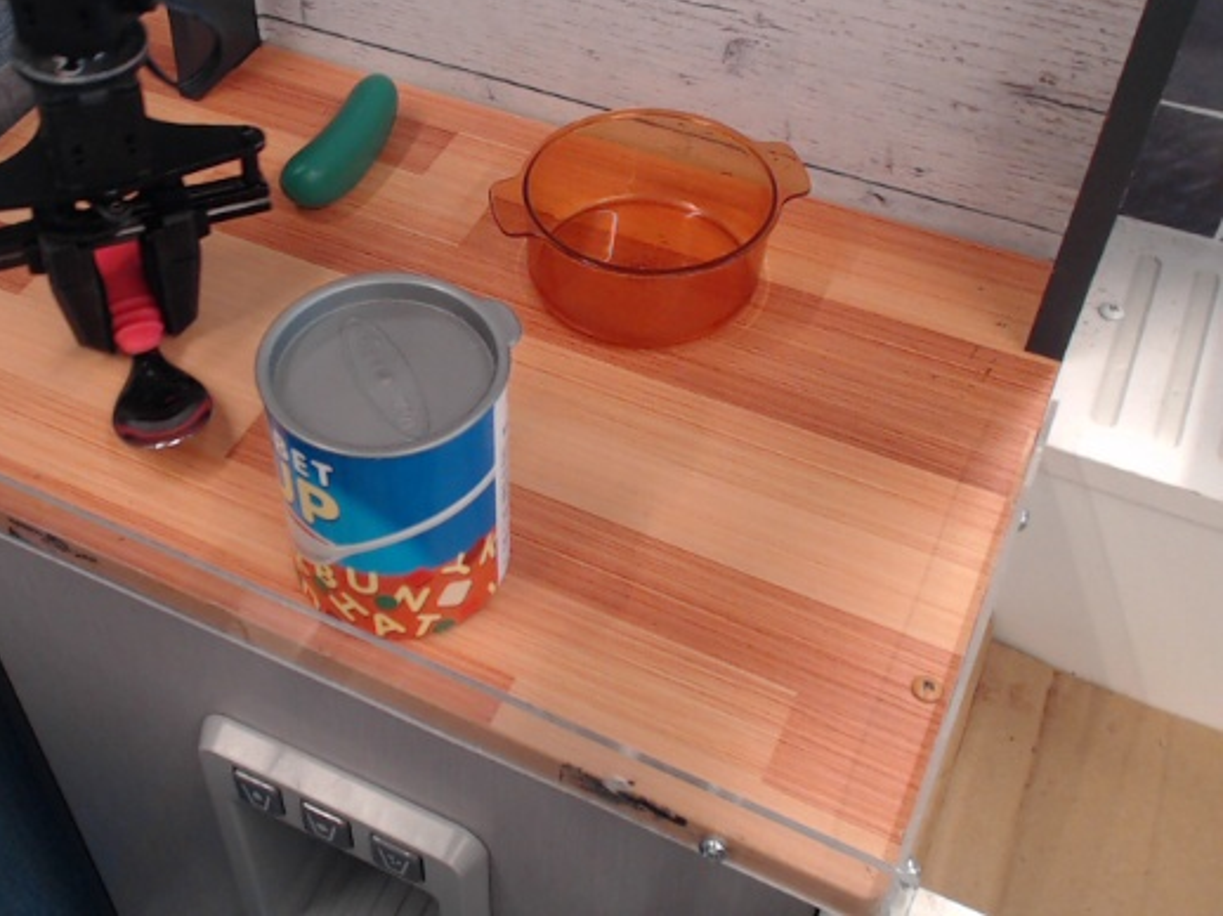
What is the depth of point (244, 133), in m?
0.463
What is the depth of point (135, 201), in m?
0.466
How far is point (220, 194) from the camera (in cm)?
46.9
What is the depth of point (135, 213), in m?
0.462
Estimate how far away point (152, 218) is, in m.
0.465
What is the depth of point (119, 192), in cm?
44.3
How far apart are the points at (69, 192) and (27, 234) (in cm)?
2.5
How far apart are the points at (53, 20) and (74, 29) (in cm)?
0.6
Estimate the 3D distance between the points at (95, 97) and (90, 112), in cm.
0.5
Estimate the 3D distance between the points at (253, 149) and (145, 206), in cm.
4.0
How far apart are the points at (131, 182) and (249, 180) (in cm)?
4.3
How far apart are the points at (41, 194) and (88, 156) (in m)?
0.020
